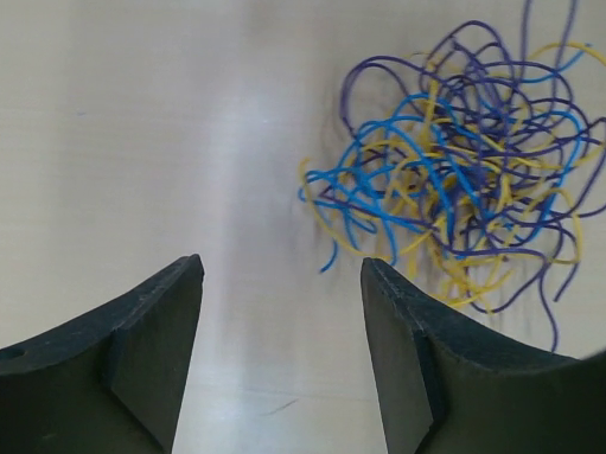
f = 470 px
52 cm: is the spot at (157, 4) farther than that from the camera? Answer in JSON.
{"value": false}
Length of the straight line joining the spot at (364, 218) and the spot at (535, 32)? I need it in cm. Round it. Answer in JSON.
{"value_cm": 14}
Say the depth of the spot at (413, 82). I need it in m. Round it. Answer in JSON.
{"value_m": 0.25}
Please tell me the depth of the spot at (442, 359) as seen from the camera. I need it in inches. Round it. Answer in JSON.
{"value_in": 3}
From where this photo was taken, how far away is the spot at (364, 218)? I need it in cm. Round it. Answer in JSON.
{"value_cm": 24}
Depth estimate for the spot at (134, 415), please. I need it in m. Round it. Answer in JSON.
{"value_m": 0.09}
